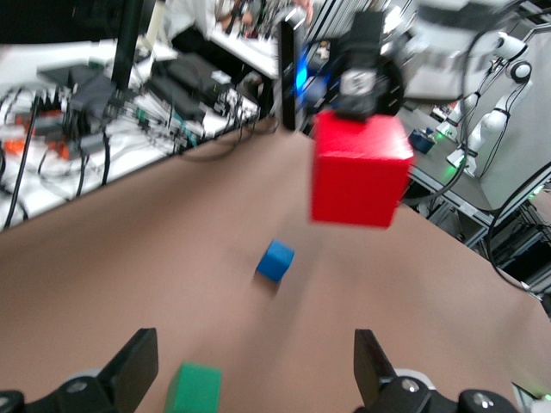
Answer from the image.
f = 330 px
<question>how much to nudge the hand left or right for the blue cube at 275,261</question>
<answer>right 0.5 cm</answer>
